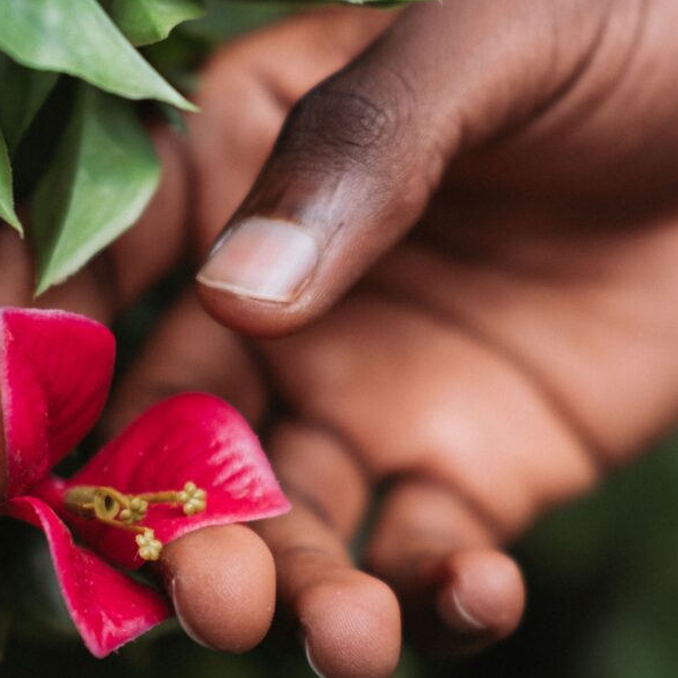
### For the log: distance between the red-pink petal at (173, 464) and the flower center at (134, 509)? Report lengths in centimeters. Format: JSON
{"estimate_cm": 1.2}

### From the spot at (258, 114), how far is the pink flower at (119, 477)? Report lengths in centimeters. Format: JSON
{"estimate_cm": 11.7}

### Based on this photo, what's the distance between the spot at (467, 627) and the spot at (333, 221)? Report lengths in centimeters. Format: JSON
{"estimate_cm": 8.3}

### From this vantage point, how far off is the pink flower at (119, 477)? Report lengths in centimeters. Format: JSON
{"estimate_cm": 36.4}

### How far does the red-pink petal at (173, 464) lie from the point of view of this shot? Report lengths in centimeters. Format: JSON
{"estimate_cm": 36.0}

